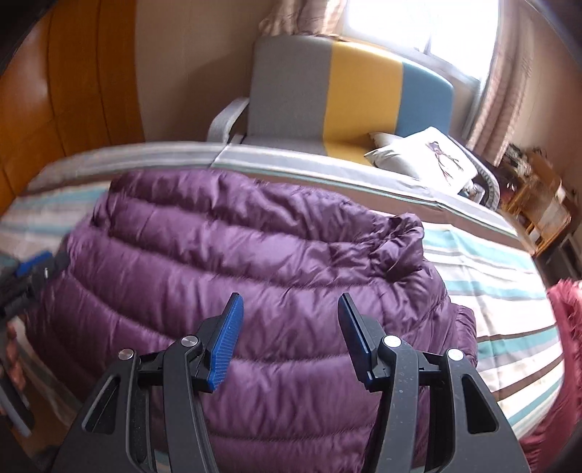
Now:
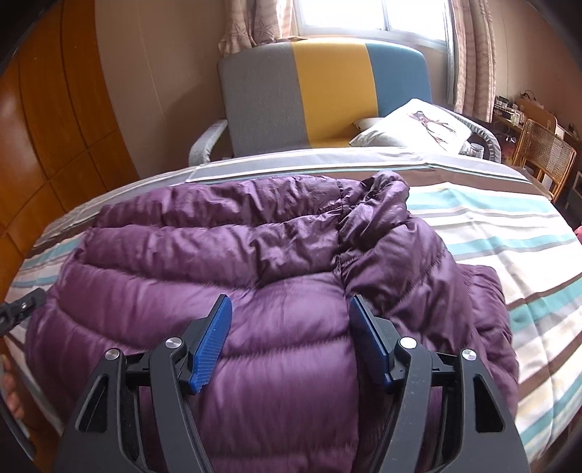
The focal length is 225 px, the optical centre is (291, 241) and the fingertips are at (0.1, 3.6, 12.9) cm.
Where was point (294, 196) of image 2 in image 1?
[338, 222]
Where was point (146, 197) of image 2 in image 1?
[188, 179]
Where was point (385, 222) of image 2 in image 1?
[409, 264]
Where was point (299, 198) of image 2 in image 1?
[342, 224]
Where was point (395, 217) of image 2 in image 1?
[417, 261]
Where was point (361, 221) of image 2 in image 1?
[389, 257]
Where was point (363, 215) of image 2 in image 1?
[391, 252]
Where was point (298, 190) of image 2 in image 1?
[342, 217]
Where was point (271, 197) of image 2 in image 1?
[320, 218]
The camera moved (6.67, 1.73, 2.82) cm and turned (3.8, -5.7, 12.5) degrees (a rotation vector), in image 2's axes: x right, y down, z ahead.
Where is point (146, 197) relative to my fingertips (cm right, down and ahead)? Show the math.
Match in image 1: (188, 179)
Lens distortion: too large to triangulate
Estimated depth ~ 20.3 cm
Right of the camera ~ -15.8 cm
Down from the camera ~ -4.8 cm
From the fingertips = (right, down, depth) - fingertips = (-15.8, -4.8, 20.3) - (0.1, 3.6, 12.9) = (-15.9, -8.4, 7.4) cm
If I closed now, would that point be between the fingertips? no
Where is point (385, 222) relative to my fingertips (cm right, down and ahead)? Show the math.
Match in image 1: (409, 264)
Lens distortion: too large to triangulate
Estimated depth ~ 14.2 cm
Right of the camera ~ 6.4 cm
Down from the camera ~ -1.3 cm
From the fingertips = (right, down, depth) - fingertips = (6.4, -1.3, 14.2) - (0.1, 3.6, 12.9) = (6.3, -4.9, 1.3) cm
If I closed now, would that point be between the fingertips? no
